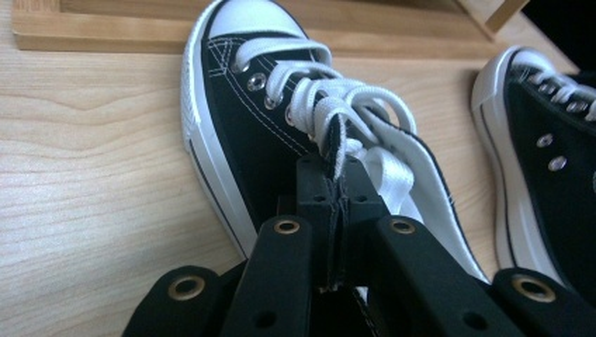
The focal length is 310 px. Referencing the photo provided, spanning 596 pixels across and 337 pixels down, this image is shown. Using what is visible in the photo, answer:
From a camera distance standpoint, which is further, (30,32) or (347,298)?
(30,32)

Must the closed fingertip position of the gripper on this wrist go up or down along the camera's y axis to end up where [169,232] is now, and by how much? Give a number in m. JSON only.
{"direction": "down", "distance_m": 0.022}

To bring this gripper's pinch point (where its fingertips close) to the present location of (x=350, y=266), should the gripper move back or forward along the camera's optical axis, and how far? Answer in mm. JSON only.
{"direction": "back", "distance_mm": 28}

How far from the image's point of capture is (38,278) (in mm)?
115

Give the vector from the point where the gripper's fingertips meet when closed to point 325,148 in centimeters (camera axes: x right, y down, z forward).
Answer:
(0.0, -1.5, -0.2)

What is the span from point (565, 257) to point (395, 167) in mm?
132

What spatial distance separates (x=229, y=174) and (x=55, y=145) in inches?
3.53

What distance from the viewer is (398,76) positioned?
10.64 inches

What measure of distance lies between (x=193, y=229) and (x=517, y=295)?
126 mm

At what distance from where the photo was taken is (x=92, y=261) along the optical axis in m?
0.123

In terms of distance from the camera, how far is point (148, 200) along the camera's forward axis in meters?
0.143

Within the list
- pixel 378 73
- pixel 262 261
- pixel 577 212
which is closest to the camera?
pixel 262 261

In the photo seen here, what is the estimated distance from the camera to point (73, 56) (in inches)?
6.67

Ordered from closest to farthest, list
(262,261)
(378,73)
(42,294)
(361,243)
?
(262,261) < (361,243) < (42,294) < (378,73)

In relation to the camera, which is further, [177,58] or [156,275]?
[177,58]

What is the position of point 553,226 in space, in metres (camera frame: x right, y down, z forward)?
(0.150, 0.034, 0.178)

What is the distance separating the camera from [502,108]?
0.245 m

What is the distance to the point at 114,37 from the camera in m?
0.175

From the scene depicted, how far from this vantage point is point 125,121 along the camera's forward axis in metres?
0.160

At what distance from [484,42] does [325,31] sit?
0.223 metres

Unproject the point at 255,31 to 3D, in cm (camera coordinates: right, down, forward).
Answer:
(-2.5, -7.9, 17.5)

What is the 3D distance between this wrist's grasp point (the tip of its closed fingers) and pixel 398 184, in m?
0.029

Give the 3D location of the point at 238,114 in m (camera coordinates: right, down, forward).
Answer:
(-0.028, -0.026, 0.143)

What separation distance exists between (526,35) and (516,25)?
2.1 centimetres

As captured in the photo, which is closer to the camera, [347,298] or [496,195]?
[347,298]

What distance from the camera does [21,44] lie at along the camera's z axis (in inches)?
6.25
